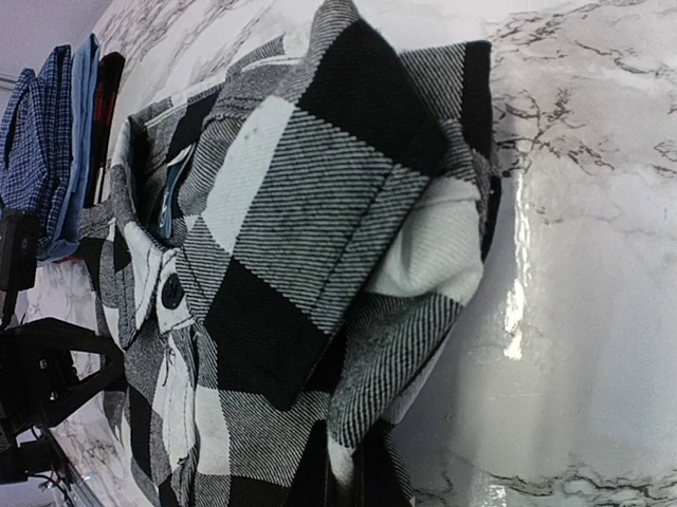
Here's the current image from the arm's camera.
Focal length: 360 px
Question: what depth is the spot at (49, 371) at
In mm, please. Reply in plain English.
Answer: The spot at (49, 371) lies at roughly 175 millimeters from the camera.

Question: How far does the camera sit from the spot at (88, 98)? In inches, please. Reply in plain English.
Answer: From the viewpoint of this photo, the spot at (88, 98) is 10.9 inches away.

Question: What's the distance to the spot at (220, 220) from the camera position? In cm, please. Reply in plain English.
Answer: The range from the camera to the spot at (220, 220) is 8.9 centimeters.

